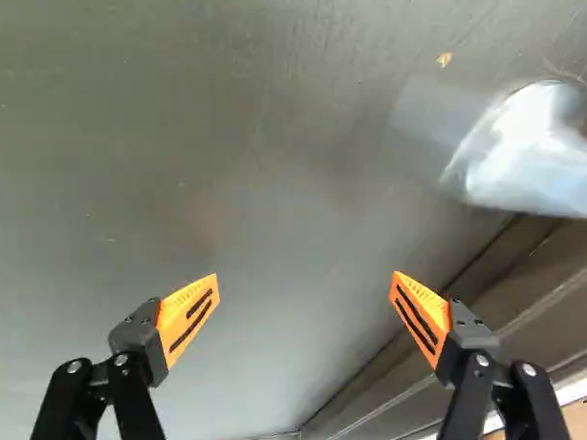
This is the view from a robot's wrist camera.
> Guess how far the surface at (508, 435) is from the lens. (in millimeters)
88 mm
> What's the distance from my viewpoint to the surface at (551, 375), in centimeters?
17.8 cm
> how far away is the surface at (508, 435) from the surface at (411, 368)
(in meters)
0.266 m
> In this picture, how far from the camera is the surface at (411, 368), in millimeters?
312 mm
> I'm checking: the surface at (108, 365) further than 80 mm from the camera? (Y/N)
Y
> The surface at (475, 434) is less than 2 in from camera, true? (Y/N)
N
